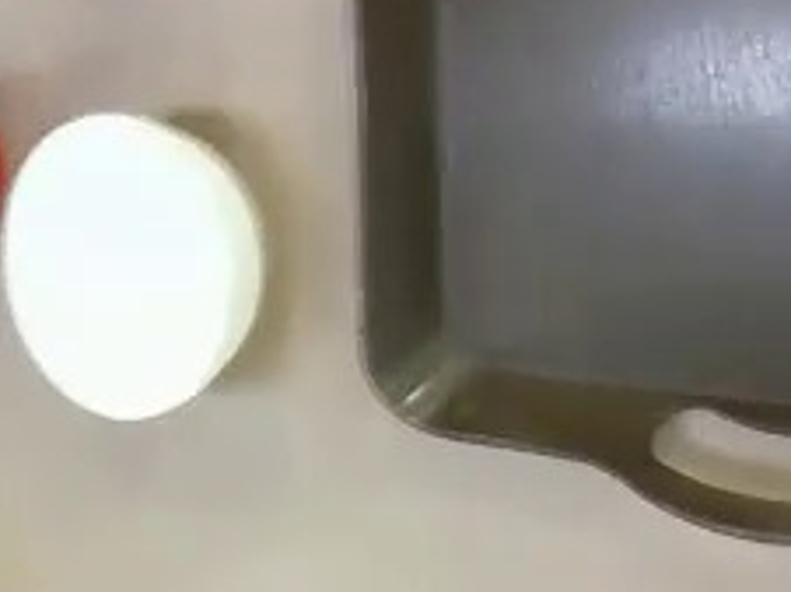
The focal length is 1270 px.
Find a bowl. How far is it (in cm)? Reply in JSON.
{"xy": [131, 264], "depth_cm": 47.5}
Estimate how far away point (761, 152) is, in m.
0.353
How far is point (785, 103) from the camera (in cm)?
34.6
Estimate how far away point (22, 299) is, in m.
0.504
